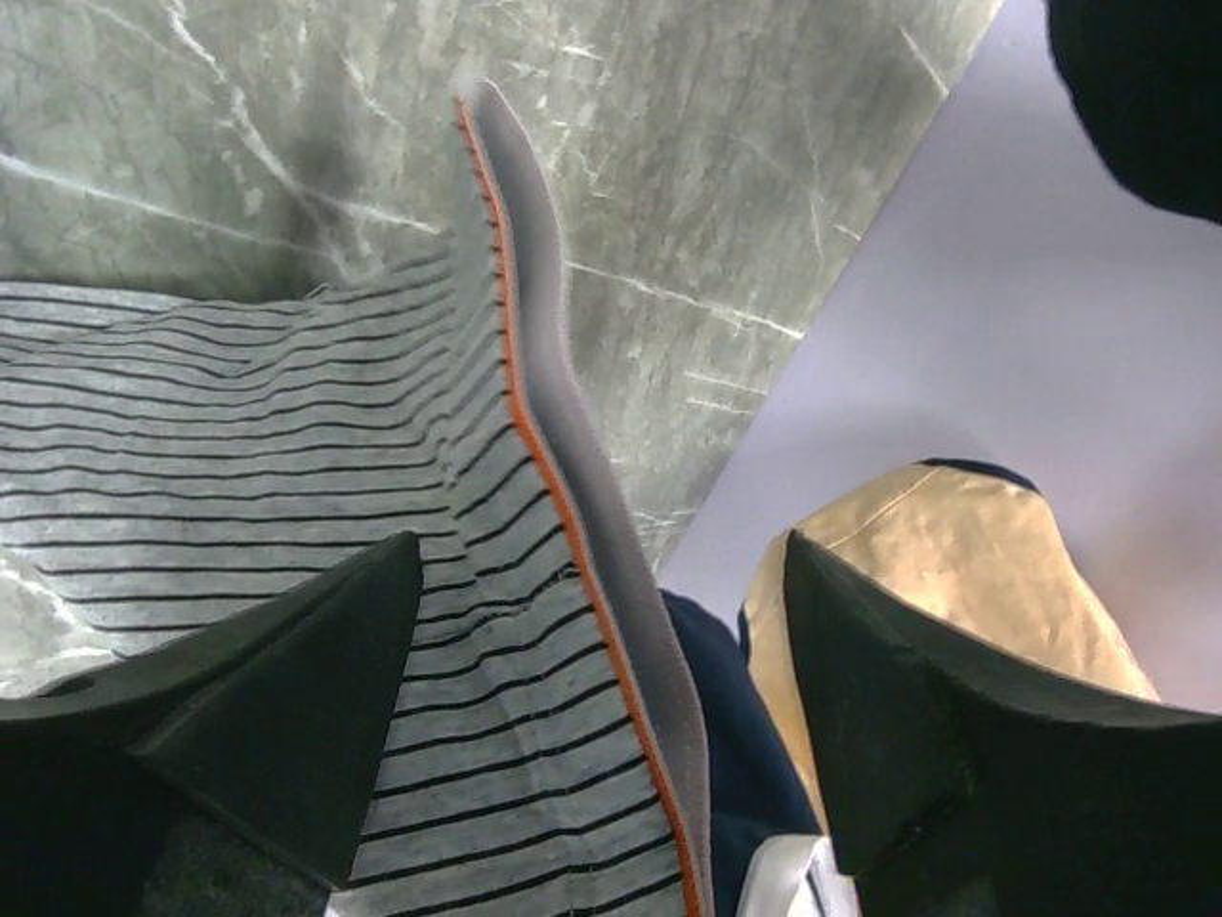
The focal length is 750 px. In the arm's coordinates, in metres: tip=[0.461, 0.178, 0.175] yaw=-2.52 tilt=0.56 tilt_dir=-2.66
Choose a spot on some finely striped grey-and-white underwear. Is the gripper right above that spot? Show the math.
Finely striped grey-and-white underwear: at (167, 396)
Spot straight below the gripper: (335, 151)
Error right in the image ≈ -0.071 m
Error up in the image ≈ -0.019 m
Image right, in the arm's axes = (cos(yaw), sin(yaw)) = (cos(-2.52), sin(-2.52)) = (-0.813, -0.582)
Image up, in the arm's axes = (-sin(yaw), cos(yaw)) = (0.582, -0.813)
Move = error right * image right + error up * image up = -0.071 * (-0.813, -0.582) + (-0.019) * (0.582, -0.813) = (0.047, 0.057) m
New position = tip + move = (0.461, 0.178) + (0.047, 0.057) = (0.508, 0.235) m
Length of the move = sqrt(0.047^2 + 0.057^2) = 0.074 m
Lined up (within 0.02 m)? 0.074 >= 0.02, so no
